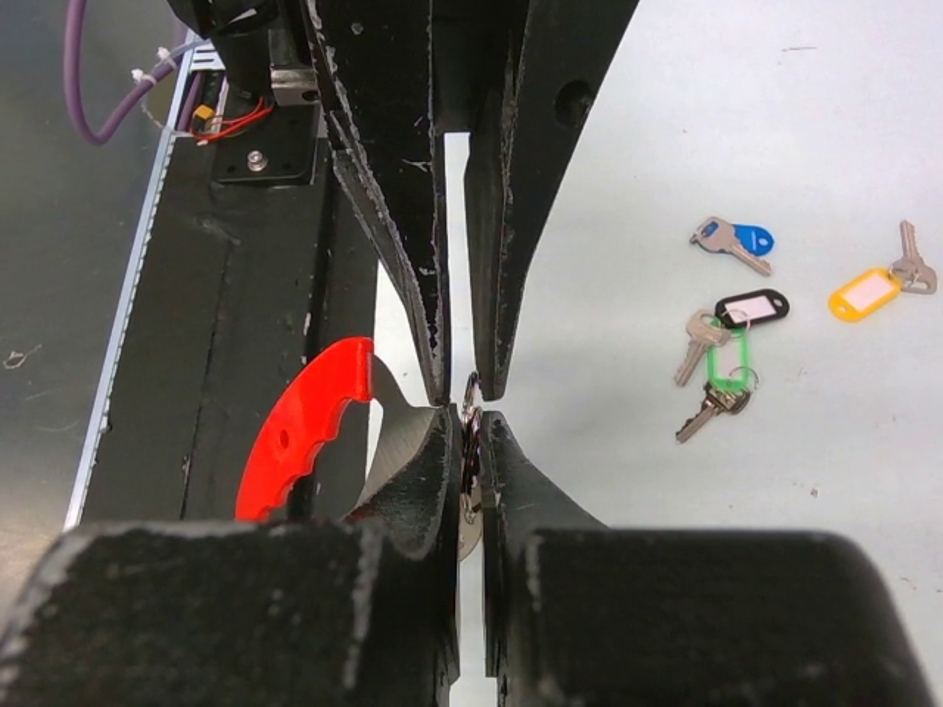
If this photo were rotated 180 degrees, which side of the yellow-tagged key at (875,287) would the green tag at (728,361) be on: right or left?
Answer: right
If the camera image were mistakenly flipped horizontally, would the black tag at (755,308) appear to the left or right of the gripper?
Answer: left
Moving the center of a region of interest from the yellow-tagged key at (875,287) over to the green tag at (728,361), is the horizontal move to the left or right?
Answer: left
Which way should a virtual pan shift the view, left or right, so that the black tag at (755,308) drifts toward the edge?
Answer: left
